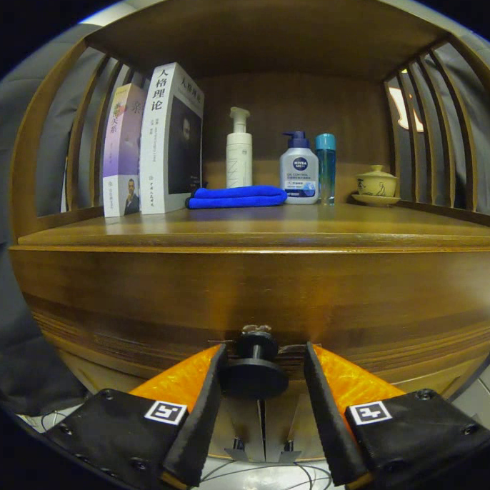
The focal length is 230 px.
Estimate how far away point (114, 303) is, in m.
0.14
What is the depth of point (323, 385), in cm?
8.9
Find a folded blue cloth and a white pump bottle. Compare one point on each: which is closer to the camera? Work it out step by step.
Folded blue cloth: pixel (236, 198), depth ≈ 30.3 cm
White pump bottle: pixel (238, 149), depth ≈ 33.9 cm
Depths: 30.3 < 33.9
Answer: folded blue cloth
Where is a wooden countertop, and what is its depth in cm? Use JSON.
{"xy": [273, 228], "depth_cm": 14.3}
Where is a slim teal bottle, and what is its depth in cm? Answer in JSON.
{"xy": [326, 168], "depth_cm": 35.3}
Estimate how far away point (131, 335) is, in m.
0.14
